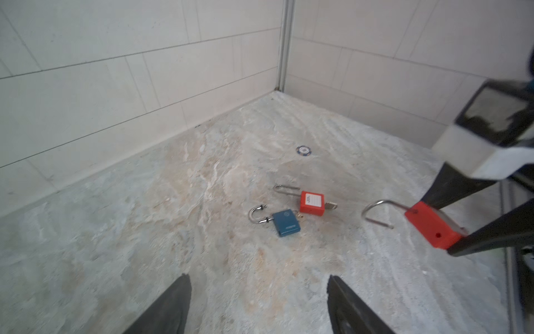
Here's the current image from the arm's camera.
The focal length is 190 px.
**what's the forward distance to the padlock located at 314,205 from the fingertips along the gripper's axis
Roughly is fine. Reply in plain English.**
The approach-axis offset between the TCP and the padlock located at 314,205 is 24 cm.

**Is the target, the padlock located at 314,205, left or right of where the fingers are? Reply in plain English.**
Horizontally, the padlock located at 314,205 is offset from the gripper to the right.

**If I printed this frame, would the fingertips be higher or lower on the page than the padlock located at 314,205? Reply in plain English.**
The fingertips are lower in the frame.

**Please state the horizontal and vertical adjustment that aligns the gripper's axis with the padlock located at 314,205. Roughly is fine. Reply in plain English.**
The in-plane displacement from the gripper axis to the padlock located at 314,205 amounts to 11 cm to the right and 12 cm down.

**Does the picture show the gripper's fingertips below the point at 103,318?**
No.

